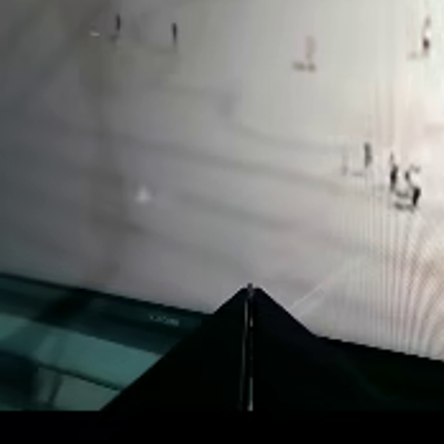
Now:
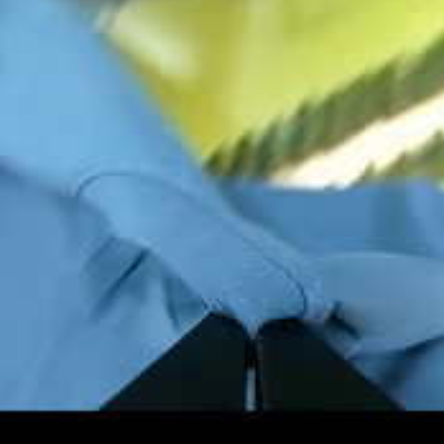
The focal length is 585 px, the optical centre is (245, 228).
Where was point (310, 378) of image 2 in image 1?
on the gripper
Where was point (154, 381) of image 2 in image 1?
on the gripper
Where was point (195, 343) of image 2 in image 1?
on the gripper
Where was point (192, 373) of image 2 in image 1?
on the gripper
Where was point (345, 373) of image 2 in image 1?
on the gripper
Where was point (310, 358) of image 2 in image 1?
on the gripper
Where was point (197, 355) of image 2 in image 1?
on the gripper
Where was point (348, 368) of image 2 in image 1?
on the gripper
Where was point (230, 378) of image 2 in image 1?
on the gripper
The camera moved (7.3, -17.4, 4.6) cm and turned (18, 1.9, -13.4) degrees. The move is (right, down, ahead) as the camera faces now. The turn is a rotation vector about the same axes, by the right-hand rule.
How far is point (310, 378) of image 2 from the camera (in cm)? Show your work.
Same point in image 1: it moves with the camera, so can't triangulate
Estimated depth ≈ 11.1 cm
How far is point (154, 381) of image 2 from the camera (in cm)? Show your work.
Same point in image 1: it moves with the camera, so can't triangulate
Estimated depth ≈ 10.7 cm
